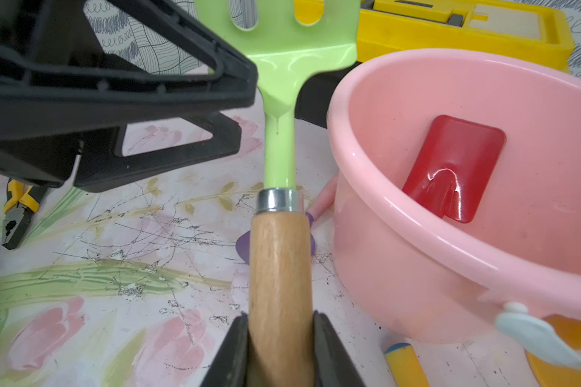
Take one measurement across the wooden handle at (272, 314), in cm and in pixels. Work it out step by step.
True size ~ 1.9 cm
Endpoints: (249, 314), (312, 314)
Size in pixels = 312 - 249 = 63 px
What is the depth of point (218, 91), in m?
0.09
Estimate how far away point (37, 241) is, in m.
0.32
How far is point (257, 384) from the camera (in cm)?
6.4
